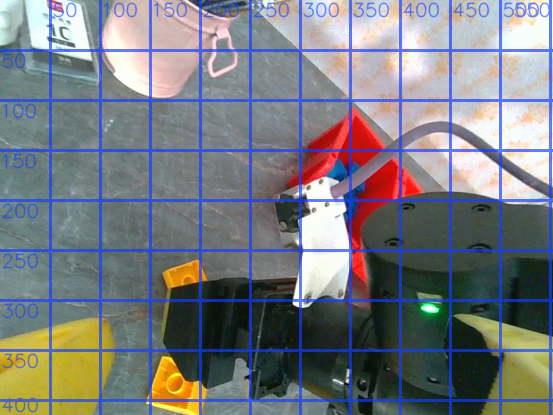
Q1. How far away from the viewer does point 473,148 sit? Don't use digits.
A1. seventy-five centimetres

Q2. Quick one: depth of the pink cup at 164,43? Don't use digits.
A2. twenty-nine centimetres

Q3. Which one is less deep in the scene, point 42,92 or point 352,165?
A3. point 42,92

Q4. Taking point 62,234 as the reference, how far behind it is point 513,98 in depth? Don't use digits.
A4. forty centimetres

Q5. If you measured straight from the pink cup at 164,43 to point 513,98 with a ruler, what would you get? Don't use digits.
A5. sixty-seven centimetres

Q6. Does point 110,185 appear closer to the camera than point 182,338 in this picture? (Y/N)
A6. N

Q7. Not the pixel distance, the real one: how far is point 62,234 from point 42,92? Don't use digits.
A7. twelve centimetres

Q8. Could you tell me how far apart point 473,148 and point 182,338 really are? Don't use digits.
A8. seventy-eight centimetres

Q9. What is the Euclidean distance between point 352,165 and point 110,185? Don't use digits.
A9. thirty-three centimetres

